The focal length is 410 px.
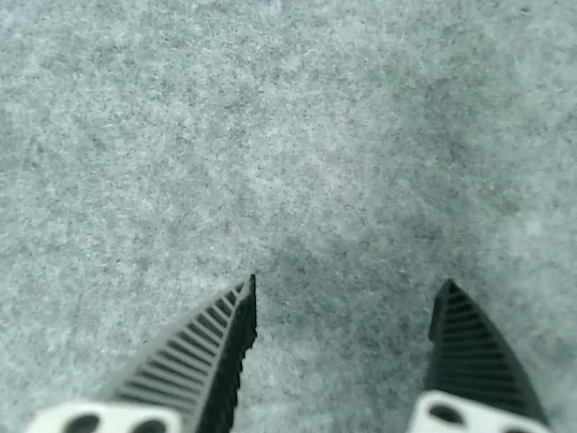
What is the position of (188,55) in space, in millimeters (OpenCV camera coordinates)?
(-37, -61, 154)

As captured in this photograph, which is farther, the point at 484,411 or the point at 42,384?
the point at 42,384

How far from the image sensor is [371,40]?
0.156m

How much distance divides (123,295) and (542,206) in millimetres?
154

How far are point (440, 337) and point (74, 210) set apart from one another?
5.04 inches

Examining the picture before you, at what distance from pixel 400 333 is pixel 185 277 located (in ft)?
0.259

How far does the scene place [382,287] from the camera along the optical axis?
14.6 centimetres

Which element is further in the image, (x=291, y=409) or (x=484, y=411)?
(x=291, y=409)

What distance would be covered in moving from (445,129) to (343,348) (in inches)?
3.48

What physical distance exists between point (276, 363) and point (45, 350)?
81 millimetres

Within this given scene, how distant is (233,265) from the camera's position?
0.146 metres

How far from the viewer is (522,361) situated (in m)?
0.143

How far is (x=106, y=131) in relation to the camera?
0.151 meters

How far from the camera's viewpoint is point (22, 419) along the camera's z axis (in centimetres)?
14.0

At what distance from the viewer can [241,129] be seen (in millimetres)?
151

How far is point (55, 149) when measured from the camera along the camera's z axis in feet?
0.492

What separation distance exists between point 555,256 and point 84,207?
0.171 metres

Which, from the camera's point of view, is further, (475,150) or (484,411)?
(475,150)

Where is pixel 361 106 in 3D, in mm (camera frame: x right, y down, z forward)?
(28, -42, 153)

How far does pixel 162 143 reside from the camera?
5.93 inches

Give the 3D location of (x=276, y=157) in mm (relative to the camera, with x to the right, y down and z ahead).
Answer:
(-4, -22, 150)
